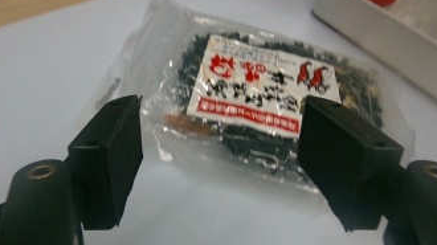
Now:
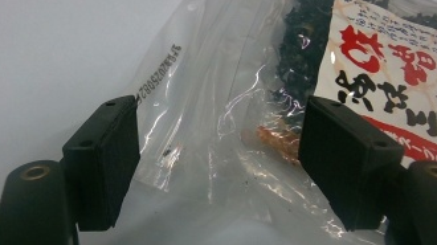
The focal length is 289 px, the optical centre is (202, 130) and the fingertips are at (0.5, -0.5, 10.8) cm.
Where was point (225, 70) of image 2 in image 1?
[144, 87]
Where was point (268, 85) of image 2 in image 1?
[168, 91]
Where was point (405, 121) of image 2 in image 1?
[244, 100]
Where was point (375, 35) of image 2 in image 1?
[232, 57]
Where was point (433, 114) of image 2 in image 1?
[260, 96]
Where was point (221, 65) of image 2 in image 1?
[141, 84]
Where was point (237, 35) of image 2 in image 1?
[150, 67]
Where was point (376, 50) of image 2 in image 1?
[231, 66]
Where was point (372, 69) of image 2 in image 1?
[227, 76]
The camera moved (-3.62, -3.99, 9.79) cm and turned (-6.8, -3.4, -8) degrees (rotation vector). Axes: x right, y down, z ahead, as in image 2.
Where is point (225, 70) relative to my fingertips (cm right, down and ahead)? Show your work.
Same point in image 1: (144, 87)
Lens distortion: small
With the camera's turn undone = (144, 87) rotated by (6.8, 3.4, 8) degrees = (169, 45)
Disparity in x = 169 - 225 = -56 px
Pixels from centre = 169 - 202 = -33 px
Depth = (focal length * move right - pixels from centre * move ahead) / disparity = (289 * (-3.62) - (-33) * 9.79) / (-56) = (-1046.18 - (-323.07)) / (-56) = -723.11 / (-56) = 12.9 cm
Right of the camera = (x - centre x) * depth / focal length = (225 - 202) * 12.9 / 289 = 1.0 cm
Down from the camera = (y - centre y) * depth / focal length = (70 - 130) * 12.9 / 289 = -2.7 cm
Offset = (right, down, depth) - fingertips = (1.0, -2.7, 12.9) - (0.5, -0.5, 10.8) = (0.5, -2.2, 2.1) cm
Between the fingers? no
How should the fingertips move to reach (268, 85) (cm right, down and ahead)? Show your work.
Same point in image 1: (168, 91)
Lens distortion: small
With the camera's turn undone = (168, 91) rotated by (6.8, 3.4, 8) degrees = (193, 52)
Disparity in x = 193 - 268 = -75 px
Pixels from centre = 193 - 202 = -9 px
Depth = (focal length * move right - pixels from centre * move ahead) / disparity = (289 * (-3.62) - (-9) * 9.79) / (-75) = (-1046.18 - (-88.11)) / (-75) = -958.07 / (-75) = 12.8 cm
Right of the camera = (x - centre x) * depth / focal length = (268 - 202) * 12.8 / 289 = 2.9 cm
Down from the camera = (y - centre y) * depth / focal length = (85 - 130) * 12.8 / 289 = -2.0 cm
Offset = (right, down, depth) - fingertips = (2.9, -2.0, 12.8) - (0.5, -0.5, 10.8) = (2.4, -1.5, 2.0) cm
Between the fingers? no
